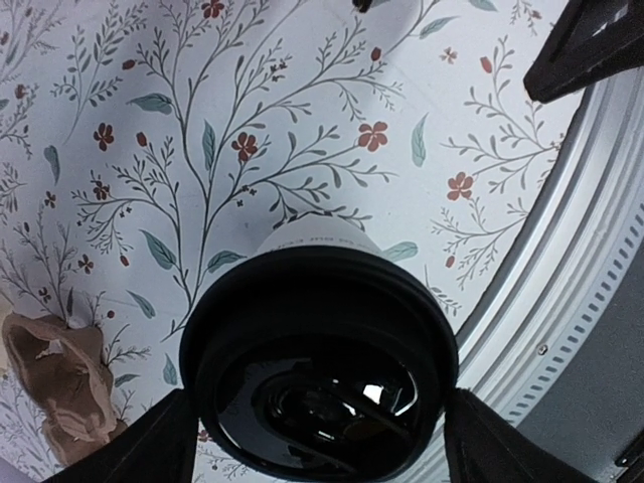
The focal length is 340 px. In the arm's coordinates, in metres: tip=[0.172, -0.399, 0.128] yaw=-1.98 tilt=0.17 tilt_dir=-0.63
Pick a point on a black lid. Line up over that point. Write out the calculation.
Black lid: at (318, 356)
Going straight down, the gripper lands at: (320, 410)
Offset right in the picture ≈ 0.000 m
Offset up in the picture ≈ 0.025 m
Picture right, in the arm's axes = (cos(yaw), sin(yaw)) = (cos(-1.98), sin(-1.98)) = (-0.398, -0.917)
Picture up, in the arm's axes = (-sin(yaw), cos(yaw)) = (0.917, -0.398)
Move = offset right × picture right + offset up × picture up = 0.000 × (-0.398, -0.917) + 0.025 × (0.917, -0.398) = (0.023, -0.010) m
New position = tip + move = (0.172, -0.399) + (0.023, -0.010) = (0.195, -0.409) m
Length of the move = √(0.023² + (-0.010)²) = 0.025 m
Lined up before moving (within 0.02 m)? 0.025 ≥ 0.02, so no
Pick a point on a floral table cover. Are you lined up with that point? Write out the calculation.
Floral table cover: at (173, 130)
Going straight down, the gripper lands at: (320, 410)
Offset right in the picture ≈ -0.082 m
Offset up in the picture ≈ 0.086 m
Picture right, in the arm's axes = (cos(yaw), sin(yaw)) = (cos(-1.98), sin(-1.98)) = (-0.398, -0.917)
Picture up, in the arm's axes = (-sin(yaw), cos(yaw)) = (0.917, -0.398)
Move = offset right × picture right + offset up × picture up = -0.082 × (-0.398, -0.917) + 0.086 × (0.917, -0.398) = (0.111, 0.041) m
New position = tip + move = (0.172, -0.399) + (0.111, 0.041) = (0.283, -0.358) m
Length of the move = √(0.111² + 0.041²) = 0.118 m
Lined up (within 0.02 m)? 0.118 ≥ 0.02, so no
